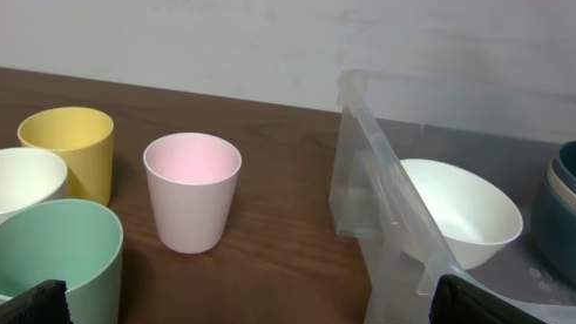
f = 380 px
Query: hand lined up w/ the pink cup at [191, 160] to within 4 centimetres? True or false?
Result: False.
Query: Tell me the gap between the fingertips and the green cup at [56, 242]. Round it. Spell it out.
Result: Twenty centimetres.
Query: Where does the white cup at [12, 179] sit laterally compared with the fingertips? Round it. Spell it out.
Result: Left by eighteen centimetres.
